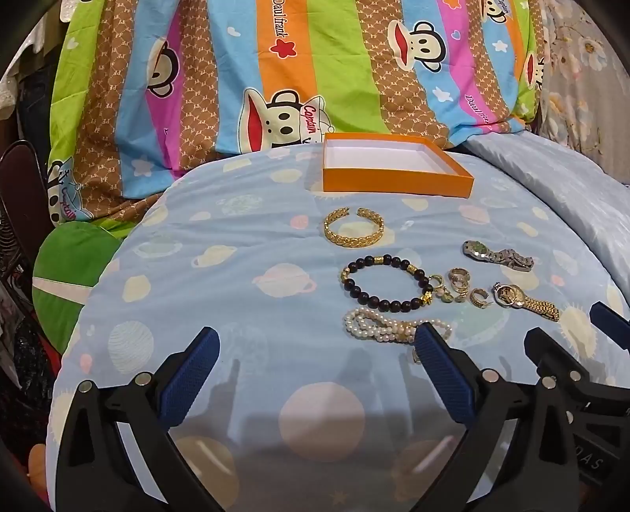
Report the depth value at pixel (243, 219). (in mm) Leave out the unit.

261

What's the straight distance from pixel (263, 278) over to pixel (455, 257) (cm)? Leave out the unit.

17.1

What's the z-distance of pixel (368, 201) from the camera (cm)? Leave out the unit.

27.3

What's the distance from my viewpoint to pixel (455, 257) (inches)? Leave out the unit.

7.7

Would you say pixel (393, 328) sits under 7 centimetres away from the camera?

no

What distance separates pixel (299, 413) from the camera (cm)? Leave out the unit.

11.4

